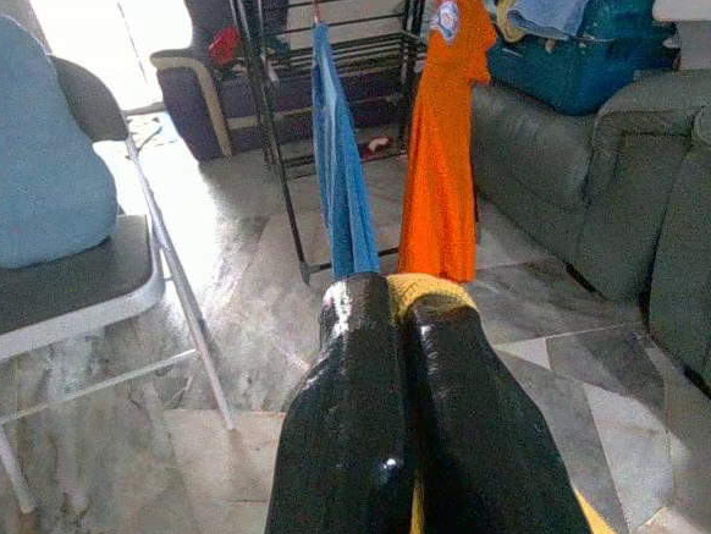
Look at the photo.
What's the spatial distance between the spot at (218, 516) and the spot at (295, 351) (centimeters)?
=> 37.7
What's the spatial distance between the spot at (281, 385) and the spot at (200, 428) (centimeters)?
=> 18.0
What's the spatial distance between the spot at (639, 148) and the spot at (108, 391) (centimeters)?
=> 119.9
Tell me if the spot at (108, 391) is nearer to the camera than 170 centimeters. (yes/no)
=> yes
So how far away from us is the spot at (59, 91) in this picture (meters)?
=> 0.877
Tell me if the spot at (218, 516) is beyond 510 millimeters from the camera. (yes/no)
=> yes
